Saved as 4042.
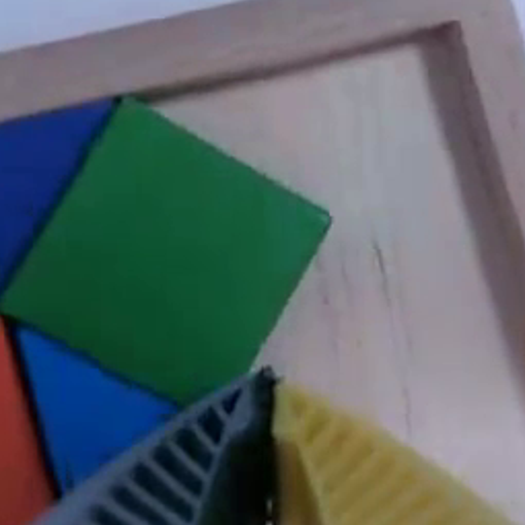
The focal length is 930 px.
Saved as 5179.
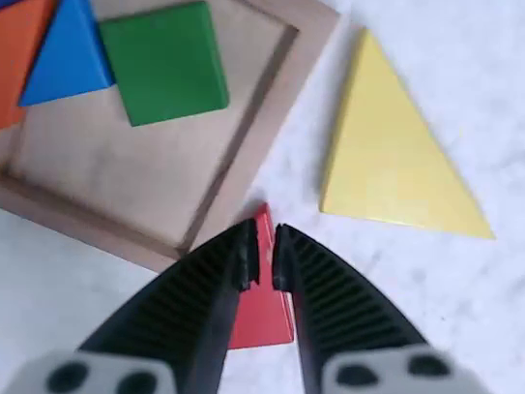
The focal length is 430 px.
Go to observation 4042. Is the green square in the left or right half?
left
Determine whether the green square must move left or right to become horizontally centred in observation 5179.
right
